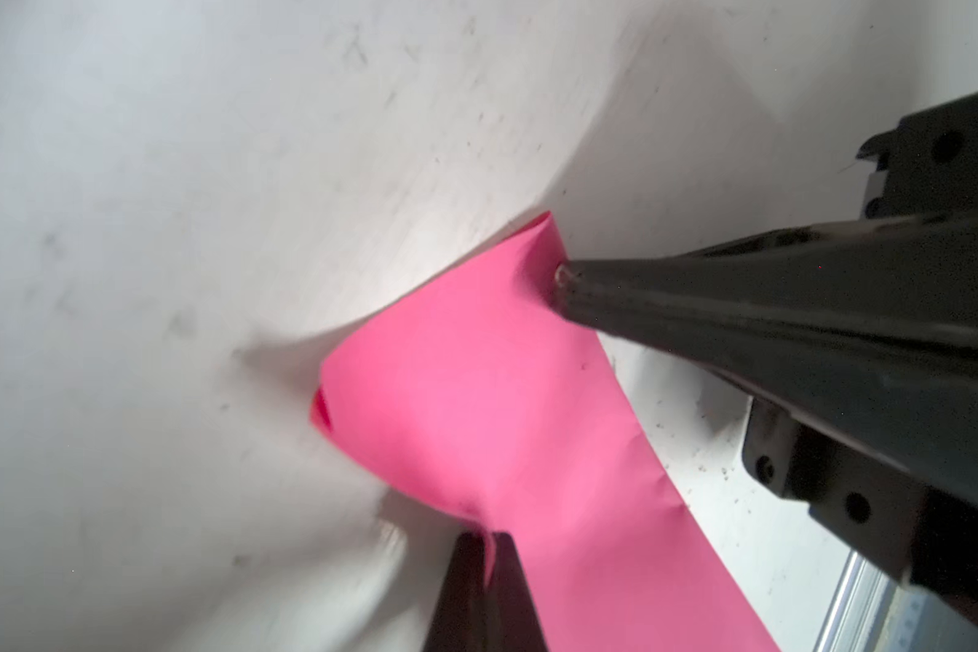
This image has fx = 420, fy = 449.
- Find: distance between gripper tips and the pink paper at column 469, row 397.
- About 3.4cm from the pink paper at column 469, row 397.
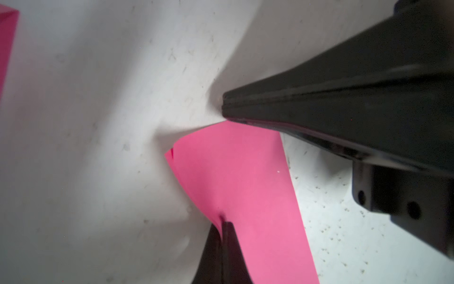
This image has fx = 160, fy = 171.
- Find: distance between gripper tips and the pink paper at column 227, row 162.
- About 3.8cm from the pink paper at column 227, row 162.
